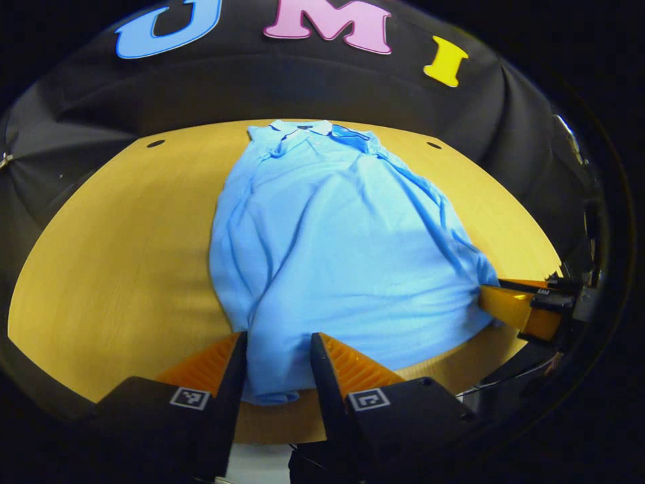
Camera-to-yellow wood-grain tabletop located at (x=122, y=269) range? 15.3 centimeters
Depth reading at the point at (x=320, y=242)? 20.8 centimeters
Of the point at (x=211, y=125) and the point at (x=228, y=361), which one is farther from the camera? the point at (x=211, y=125)
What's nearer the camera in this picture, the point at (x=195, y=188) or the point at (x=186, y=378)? the point at (x=186, y=378)
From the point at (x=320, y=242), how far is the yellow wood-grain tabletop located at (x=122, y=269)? 21.3 centimeters
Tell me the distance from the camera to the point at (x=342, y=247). 20.9 centimeters
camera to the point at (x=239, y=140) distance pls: 40.6 centimeters
